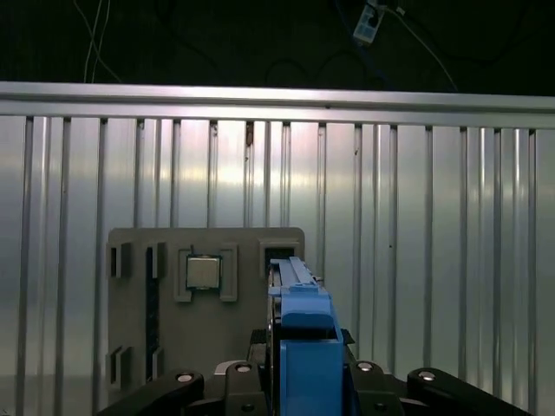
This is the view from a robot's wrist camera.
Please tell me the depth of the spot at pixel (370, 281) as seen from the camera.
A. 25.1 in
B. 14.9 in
B
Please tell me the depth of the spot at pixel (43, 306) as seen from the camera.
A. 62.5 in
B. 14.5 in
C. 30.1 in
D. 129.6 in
B
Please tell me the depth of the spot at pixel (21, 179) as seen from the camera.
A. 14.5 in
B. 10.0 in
A
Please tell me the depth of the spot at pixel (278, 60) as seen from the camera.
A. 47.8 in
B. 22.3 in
A
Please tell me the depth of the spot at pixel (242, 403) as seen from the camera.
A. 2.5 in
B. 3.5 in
B
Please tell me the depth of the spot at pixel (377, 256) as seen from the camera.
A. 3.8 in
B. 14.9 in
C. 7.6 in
B
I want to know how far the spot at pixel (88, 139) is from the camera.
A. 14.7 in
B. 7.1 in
A
